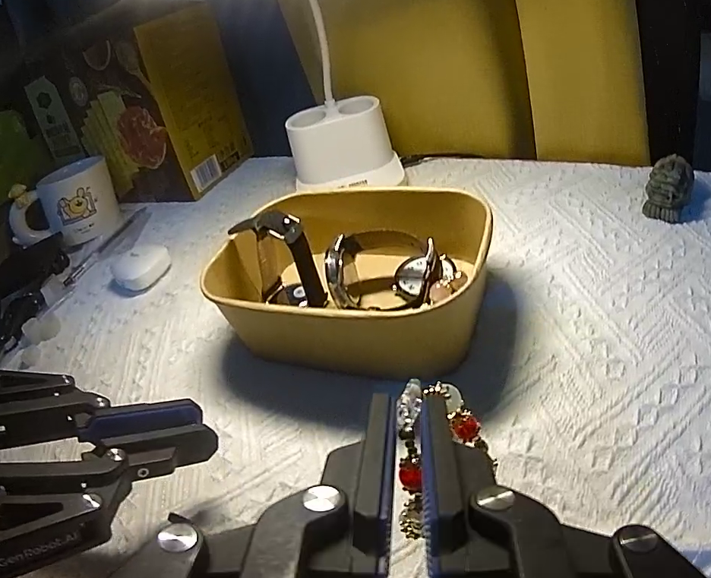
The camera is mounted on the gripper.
How far is pixel 449,360 beyond pixel 598,475 as seen from the camera (m)?
Answer: 0.06 metres
I'd like the distance from the camera to the mug near 74,209. In m, please.
Answer: 0.46 metres
Is pixel 47,491 out past 0.09 metres from the camera? True or false?
Answer: True
In this picture, how far from the camera is pixel 419,110 (m)?
Answer: 0.43 metres
Find the distance between the mug near 74,209 and pixel 47,491. In m, please.
Answer: 0.43 metres
